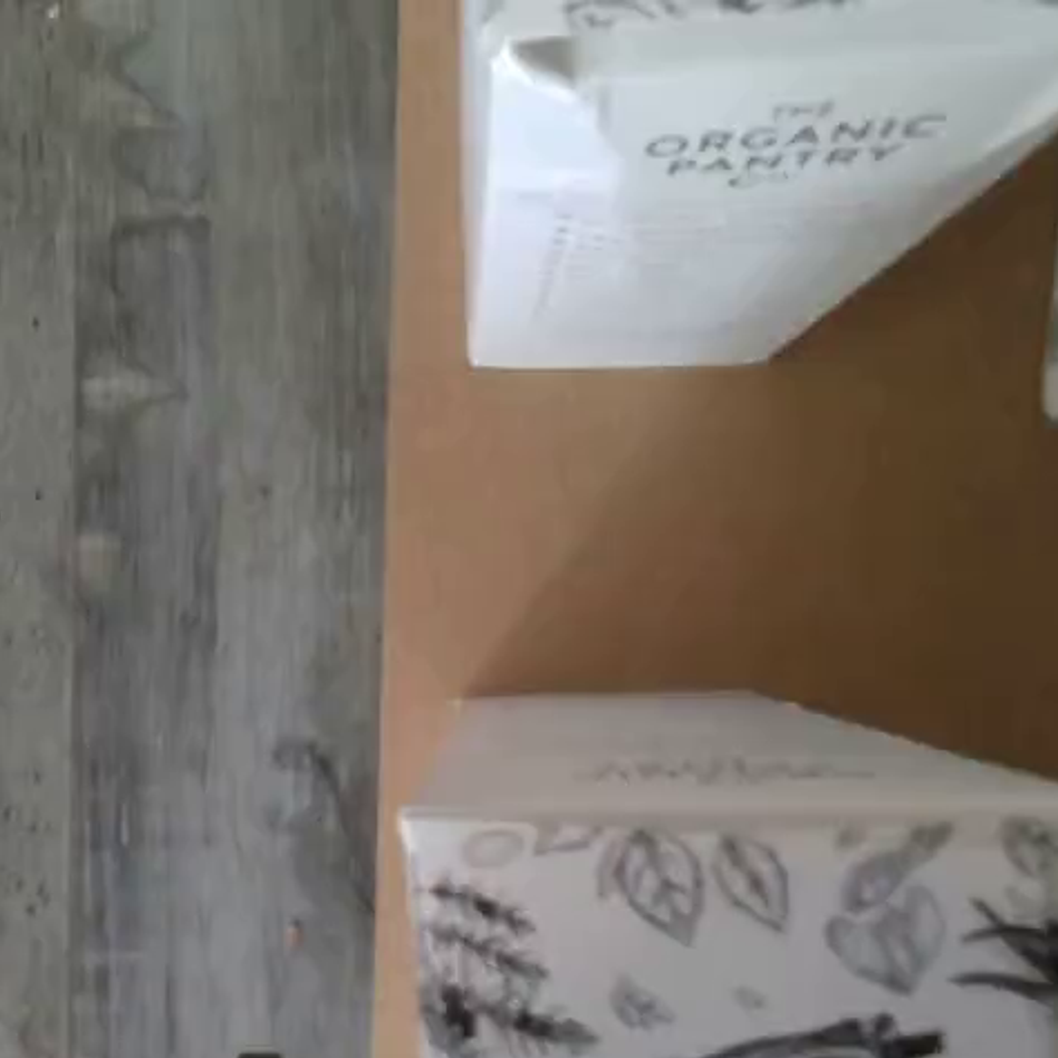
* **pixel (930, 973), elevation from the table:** 0.189 m
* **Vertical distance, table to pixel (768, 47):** 0.183 m
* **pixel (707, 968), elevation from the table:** 0.188 m
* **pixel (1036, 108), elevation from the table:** 0.168 m
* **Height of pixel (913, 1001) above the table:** 0.189 m
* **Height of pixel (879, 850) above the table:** 0.189 m
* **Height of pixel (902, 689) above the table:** 0.000 m
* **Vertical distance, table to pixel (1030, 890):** 0.189 m
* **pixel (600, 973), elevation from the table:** 0.188 m
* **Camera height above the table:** 0.307 m
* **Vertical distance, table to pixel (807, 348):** 0.000 m
